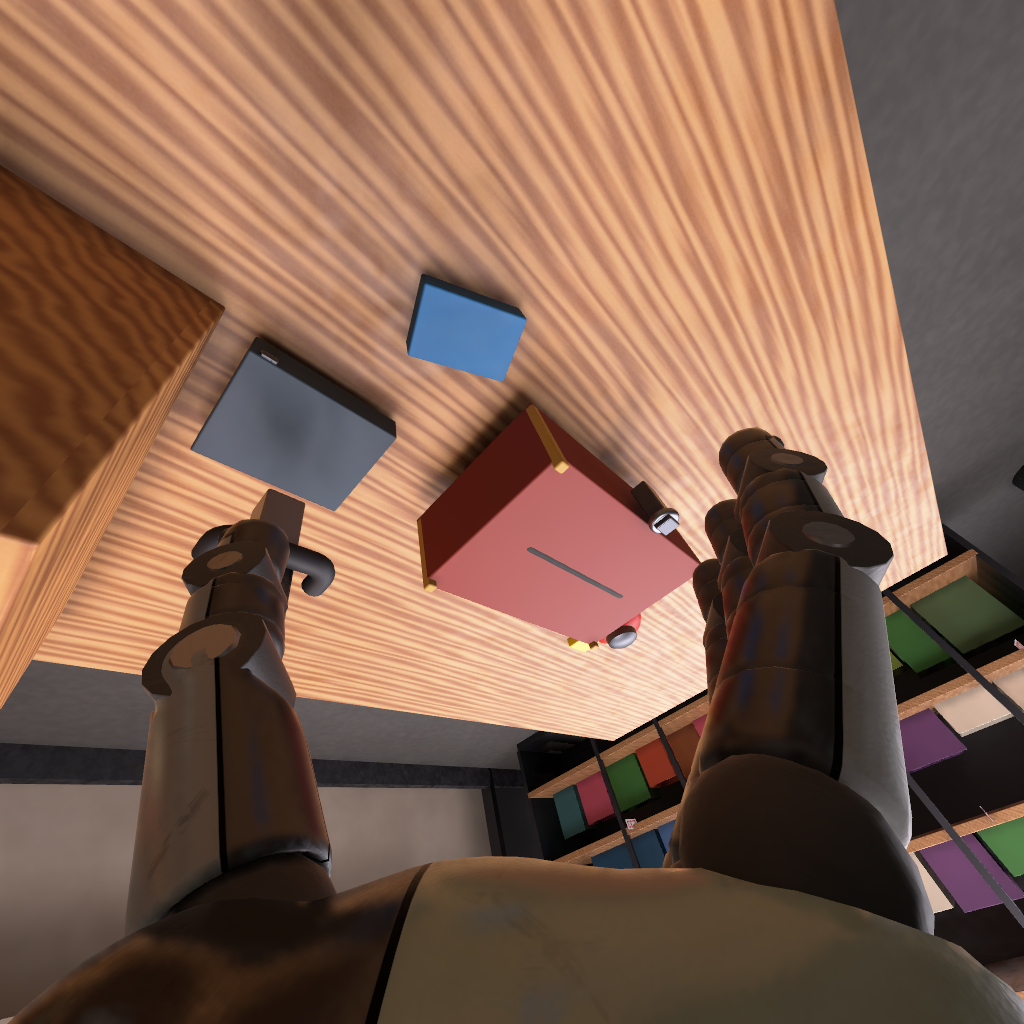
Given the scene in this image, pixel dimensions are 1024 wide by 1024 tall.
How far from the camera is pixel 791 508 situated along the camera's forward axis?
80 mm

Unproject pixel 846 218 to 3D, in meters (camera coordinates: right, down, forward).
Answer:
(0.316, -0.277, 0.397)

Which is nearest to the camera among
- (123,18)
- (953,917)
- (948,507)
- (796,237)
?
(123,18)

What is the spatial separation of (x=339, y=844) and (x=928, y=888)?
3231 mm

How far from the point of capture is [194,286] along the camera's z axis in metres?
0.32

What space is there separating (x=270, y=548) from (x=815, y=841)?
5.14 inches

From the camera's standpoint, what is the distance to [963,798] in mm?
2086

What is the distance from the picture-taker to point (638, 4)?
0.27 meters

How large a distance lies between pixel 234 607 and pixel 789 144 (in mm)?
502

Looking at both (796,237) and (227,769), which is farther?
(796,237)

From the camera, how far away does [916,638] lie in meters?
2.20

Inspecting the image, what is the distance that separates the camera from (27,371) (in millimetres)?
183

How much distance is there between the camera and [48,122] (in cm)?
24.9

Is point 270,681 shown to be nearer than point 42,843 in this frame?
Yes

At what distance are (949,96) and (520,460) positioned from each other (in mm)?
1604

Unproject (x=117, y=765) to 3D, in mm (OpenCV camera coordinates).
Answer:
(-1951, 1253, 2082)

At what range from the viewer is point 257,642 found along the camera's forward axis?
0.08 meters

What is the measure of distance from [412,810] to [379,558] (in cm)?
369.8

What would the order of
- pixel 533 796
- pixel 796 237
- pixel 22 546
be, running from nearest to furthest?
pixel 22 546 < pixel 796 237 < pixel 533 796

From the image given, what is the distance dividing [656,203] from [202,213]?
344 mm

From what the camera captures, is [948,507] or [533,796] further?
[533,796]

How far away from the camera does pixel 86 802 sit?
2196 mm

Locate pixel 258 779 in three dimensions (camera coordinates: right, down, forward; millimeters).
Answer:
(-37, 39, 61)
